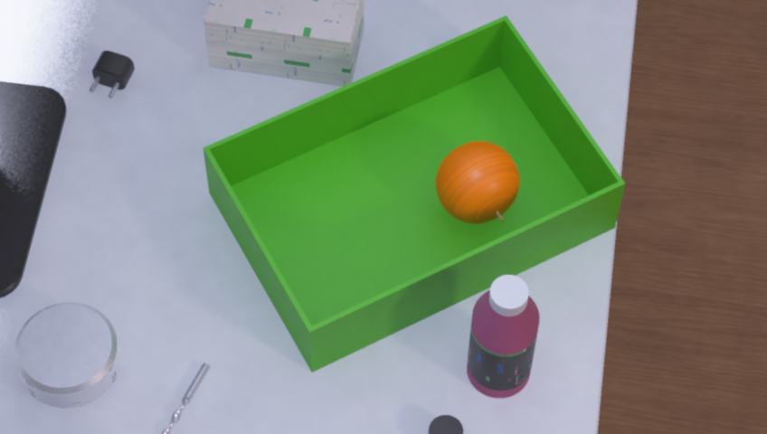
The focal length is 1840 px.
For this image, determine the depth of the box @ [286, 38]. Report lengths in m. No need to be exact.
about 1.6 m

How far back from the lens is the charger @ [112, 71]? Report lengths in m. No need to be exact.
about 1.7 m

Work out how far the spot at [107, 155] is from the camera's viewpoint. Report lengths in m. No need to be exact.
about 1.7 m

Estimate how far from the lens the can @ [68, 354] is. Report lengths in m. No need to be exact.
about 1.5 m

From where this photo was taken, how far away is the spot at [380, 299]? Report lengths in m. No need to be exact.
about 1.5 m

